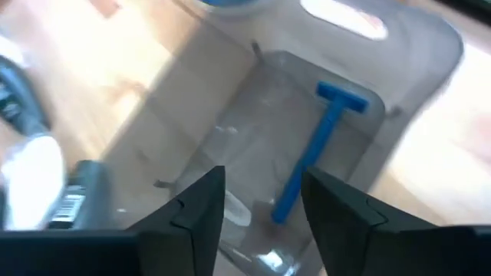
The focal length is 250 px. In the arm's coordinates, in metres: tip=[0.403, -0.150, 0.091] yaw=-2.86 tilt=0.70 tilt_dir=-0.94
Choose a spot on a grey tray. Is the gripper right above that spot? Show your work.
Grey tray: at (413, 69)
Where the gripper would land: (291, 193)
Offset right in the picture ~ 0.101 m
Offset up in the picture ~ 0.094 m
Picture right, in the arm's axes = (cos(yaw), sin(yaw)) = (cos(-2.86), sin(-2.86)) = (-0.961, -0.278)
Picture up, in the arm's axes = (-sin(yaw), cos(yaw)) = (0.278, -0.961)
Move = offset right * picture right + offset up * picture up = 0.101 * (-0.961, -0.278) + 0.094 * (0.278, -0.961) = (-0.071, -0.118) m
Target = tip + move = (0.403, -0.150) + (-0.071, -0.118) = (0.332, -0.268) m
Distance to move = sqrt((-0.071)**2 + (-0.118)**2) = 0.138 m
Lined up (within 0.02 m)? 0.138 >= 0.02, so no
